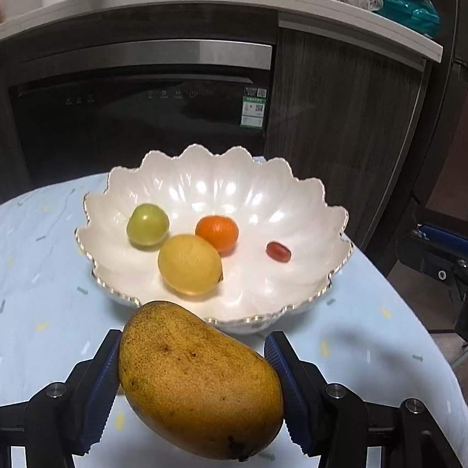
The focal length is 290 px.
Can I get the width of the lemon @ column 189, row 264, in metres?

0.057 metres.

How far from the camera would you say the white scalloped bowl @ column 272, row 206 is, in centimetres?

36.1 centimetres.

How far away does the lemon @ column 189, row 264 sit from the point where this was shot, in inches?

9.9 inches.

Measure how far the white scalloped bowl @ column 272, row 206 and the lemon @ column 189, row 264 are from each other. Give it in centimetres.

17.0 centimetres.

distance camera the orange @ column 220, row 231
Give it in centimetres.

29.5 centimetres.

